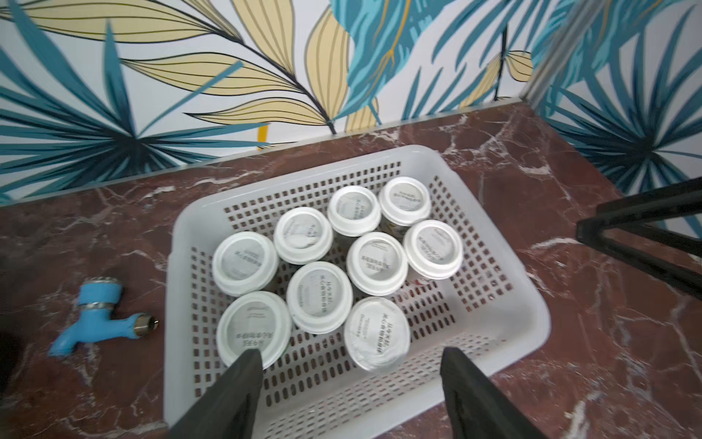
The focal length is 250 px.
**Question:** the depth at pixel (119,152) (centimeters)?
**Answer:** 42.9

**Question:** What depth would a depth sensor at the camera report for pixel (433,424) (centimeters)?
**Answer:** 28.0

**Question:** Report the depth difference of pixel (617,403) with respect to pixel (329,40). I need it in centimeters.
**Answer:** -11.1

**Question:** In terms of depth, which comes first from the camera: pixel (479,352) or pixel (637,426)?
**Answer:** pixel (479,352)

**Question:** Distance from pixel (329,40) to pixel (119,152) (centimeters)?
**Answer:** 40.7

